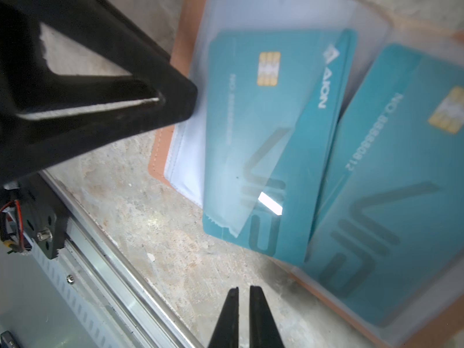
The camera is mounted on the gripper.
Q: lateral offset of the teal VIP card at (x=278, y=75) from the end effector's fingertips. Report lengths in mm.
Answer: Right 15 mm
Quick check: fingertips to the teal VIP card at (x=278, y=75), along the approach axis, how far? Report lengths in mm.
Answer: 25 mm
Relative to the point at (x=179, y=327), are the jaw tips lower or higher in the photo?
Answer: Higher
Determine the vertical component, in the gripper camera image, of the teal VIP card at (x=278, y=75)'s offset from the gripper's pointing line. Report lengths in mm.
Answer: Up 90 mm
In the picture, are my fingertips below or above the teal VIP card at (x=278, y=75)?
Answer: Below
